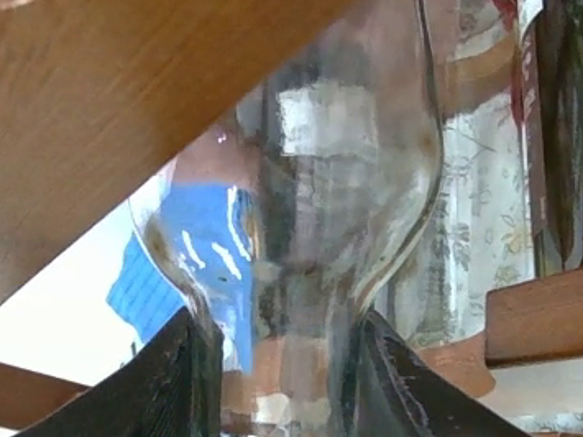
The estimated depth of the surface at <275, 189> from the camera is 11.5 cm.
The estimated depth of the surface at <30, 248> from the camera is 11.6 cm.
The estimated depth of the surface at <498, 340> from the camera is 12.9 cm.
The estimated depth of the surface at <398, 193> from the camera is 11.9 cm.
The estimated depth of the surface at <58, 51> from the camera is 6.4 cm.
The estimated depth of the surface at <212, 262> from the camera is 11.8 cm.
